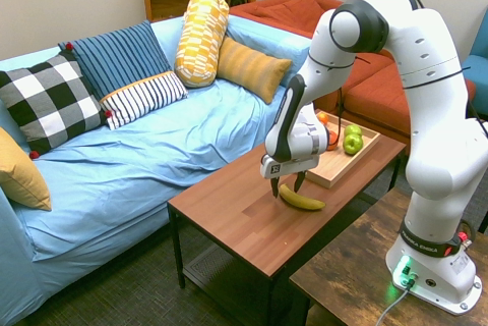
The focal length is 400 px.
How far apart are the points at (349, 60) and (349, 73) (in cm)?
4.4
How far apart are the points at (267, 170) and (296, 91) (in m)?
0.32
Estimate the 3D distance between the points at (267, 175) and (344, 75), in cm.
41.7
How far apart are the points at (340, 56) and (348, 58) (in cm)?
2.1
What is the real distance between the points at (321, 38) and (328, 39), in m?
0.02
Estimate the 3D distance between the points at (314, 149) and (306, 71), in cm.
22.1
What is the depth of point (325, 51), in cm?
93.6
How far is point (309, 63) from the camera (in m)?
0.99
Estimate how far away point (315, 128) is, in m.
1.11
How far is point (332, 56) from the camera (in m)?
0.93
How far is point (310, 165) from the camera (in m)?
1.31
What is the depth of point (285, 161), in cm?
108.4
